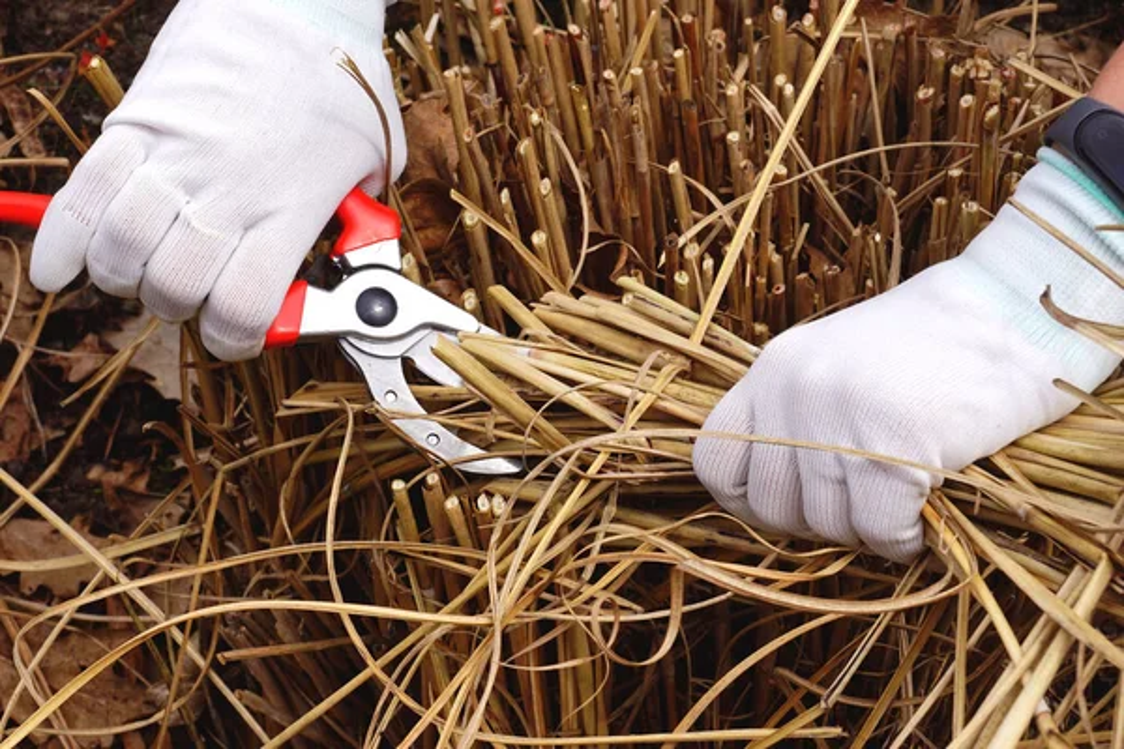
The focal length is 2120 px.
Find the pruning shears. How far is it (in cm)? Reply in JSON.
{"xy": [383, 326], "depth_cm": 72.3}
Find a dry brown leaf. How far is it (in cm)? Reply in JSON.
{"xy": [152, 352], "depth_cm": 93.4}
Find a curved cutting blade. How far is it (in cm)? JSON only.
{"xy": [422, 425], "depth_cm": 72.0}
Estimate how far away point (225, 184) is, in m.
0.726
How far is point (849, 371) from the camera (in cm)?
66.1
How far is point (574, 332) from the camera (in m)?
0.730
